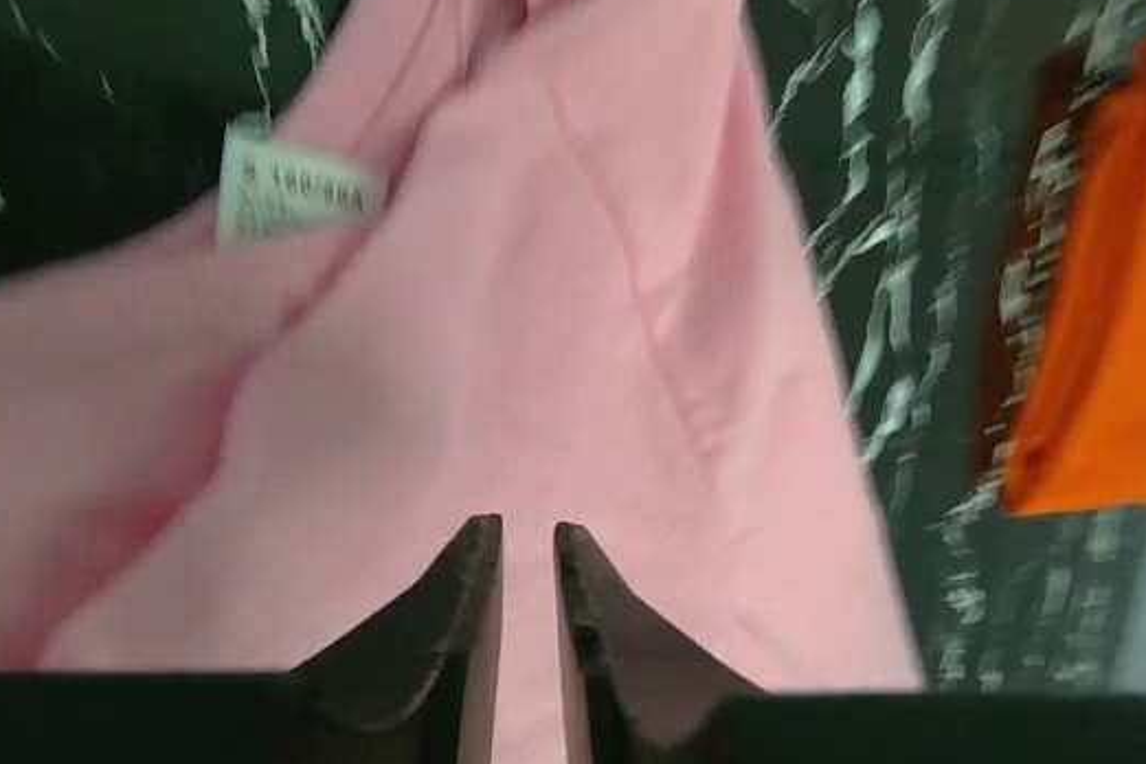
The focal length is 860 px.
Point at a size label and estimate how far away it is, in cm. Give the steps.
Location: (279, 189)
Edges: (220, 183), (384, 194)
Span in pixels = sqrt((384 - 220)^2 + (194 - 183)^2) = 164 px
Real span ≈ 3.0 cm
Depth = focal length * real span / span in pixels = 860 * 3.0 / 164 = 15.7 cm
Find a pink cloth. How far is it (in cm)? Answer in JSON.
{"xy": [172, 453], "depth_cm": 14.5}
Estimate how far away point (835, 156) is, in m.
0.25
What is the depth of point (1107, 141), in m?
0.35
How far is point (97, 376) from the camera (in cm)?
13.9
